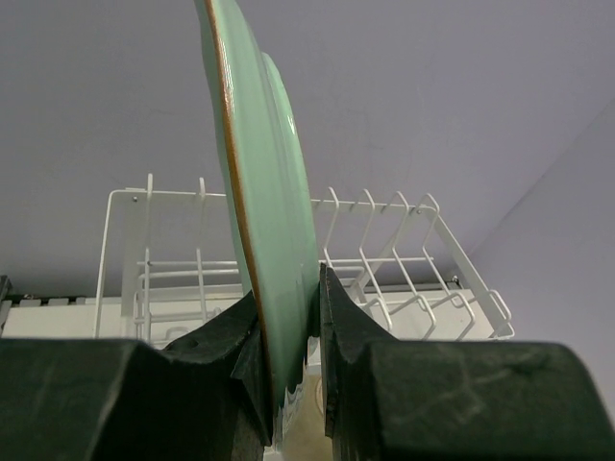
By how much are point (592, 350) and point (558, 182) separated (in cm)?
23.5

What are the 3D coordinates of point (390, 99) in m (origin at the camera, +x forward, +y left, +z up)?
(0.401, -0.081, 0.138)

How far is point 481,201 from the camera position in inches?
22.97

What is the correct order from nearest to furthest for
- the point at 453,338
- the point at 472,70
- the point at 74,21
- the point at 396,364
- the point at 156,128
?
the point at 396,364 → the point at 74,21 → the point at 156,128 → the point at 472,70 → the point at 453,338

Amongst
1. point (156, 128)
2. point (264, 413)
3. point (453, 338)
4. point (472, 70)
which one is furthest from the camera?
point (453, 338)

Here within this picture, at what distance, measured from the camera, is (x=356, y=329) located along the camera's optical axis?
84 millimetres

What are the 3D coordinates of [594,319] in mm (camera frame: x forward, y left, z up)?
(494, -371, -121)

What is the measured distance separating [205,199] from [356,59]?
195 mm

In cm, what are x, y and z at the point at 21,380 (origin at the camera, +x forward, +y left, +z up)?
(3.2, 2.5, -1.3)

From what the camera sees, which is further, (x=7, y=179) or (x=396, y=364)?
(x=7, y=179)

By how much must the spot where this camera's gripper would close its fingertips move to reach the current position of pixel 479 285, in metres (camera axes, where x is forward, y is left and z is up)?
(0.191, -0.154, -0.033)

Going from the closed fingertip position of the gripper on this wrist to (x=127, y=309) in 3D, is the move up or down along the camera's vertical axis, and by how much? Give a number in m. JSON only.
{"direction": "down", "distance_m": 0.062}

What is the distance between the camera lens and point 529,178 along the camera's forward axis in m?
0.57

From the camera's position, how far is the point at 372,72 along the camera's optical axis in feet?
1.22

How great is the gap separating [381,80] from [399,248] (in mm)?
306

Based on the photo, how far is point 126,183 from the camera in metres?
0.40

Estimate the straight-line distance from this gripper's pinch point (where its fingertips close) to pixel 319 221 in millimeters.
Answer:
361

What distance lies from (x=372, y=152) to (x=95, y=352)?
17.22 inches

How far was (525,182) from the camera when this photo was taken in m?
0.58

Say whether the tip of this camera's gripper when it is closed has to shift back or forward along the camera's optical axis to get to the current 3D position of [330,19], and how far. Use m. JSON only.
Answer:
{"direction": "forward", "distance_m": 0.175}

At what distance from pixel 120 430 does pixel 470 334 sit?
0.67m

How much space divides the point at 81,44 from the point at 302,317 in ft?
1.01

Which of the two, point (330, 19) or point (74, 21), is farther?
point (330, 19)

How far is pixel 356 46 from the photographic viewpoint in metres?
0.35

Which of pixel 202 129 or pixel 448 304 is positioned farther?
pixel 448 304

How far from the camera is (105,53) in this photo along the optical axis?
301 millimetres

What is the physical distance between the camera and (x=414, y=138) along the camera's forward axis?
0.45m
